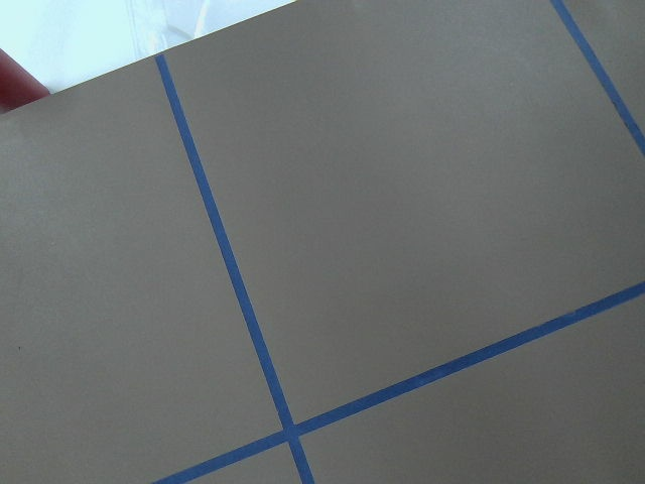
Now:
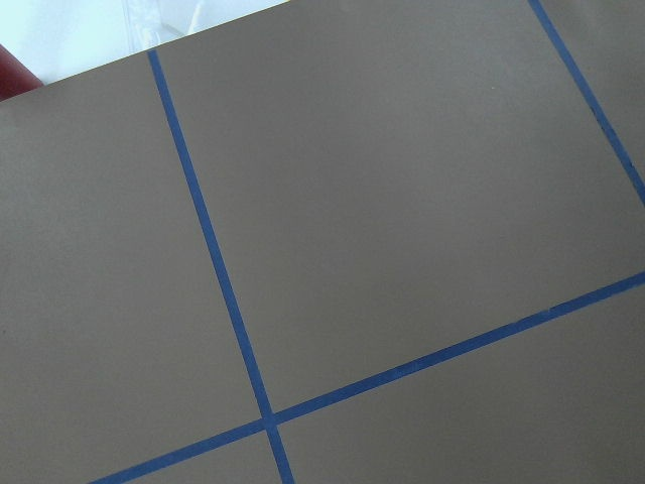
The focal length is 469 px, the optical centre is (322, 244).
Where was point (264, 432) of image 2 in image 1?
[286, 443]
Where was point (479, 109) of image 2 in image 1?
[497, 106]
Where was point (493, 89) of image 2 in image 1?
[511, 85]
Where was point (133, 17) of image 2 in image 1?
[138, 20]
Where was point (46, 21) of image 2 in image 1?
[50, 27]
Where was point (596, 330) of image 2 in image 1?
[623, 332]
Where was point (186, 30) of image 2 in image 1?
[193, 33]
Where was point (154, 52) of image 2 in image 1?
[162, 57]
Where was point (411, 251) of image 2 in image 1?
[431, 255]
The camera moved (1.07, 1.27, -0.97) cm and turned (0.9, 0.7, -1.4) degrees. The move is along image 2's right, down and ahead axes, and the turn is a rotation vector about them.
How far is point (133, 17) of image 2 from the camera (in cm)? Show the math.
Same point in image 1: (138, 20)
Lens distortion: small
Corrected for the turn = (138, 20) rotated by (-0.9, -0.7, 1.4) degrees = (138, 23)
Shift in y = 23 - 17 = 6 px, too small to triangulate
Depth ≈ 58.9 cm
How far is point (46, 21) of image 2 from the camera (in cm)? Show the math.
Same point in image 1: (50, 27)
Lens distortion: small
Corrected for the turn = (50, 27) rotated by (-0.9, -0.7, 1.4) degrees = (50, 28)
Shift in y = 28 - 21 = 7 px, too small to triangulate
Depth ≈ 59.7 cm
